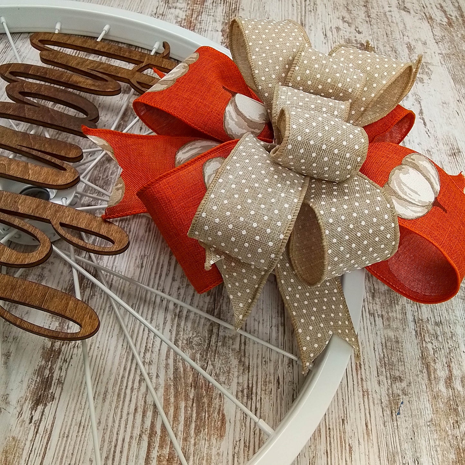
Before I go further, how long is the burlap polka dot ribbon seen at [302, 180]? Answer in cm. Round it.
Approximately 22 cm

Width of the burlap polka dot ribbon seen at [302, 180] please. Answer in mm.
Approximately 107 mm

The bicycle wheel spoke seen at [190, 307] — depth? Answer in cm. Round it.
Approximately 45 cm

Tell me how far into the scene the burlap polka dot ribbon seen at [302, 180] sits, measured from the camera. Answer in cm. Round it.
Approximately 40 cm

